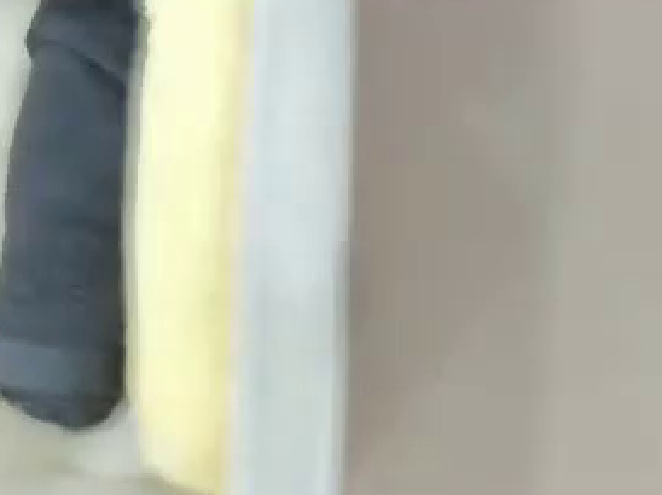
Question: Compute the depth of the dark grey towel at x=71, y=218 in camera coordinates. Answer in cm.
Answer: 36.5 cm

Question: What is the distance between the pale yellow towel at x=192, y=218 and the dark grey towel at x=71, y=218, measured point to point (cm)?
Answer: 6.8 cm

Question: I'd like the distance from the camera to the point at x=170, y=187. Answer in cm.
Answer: 32.9 cm

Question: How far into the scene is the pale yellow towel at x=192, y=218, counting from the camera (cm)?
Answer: 33.0 cm

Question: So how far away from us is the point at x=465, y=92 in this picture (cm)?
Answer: 40.0 cm

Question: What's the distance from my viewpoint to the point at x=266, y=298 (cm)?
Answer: 29.9 cm

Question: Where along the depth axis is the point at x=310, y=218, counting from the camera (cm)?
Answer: 34.2 cm

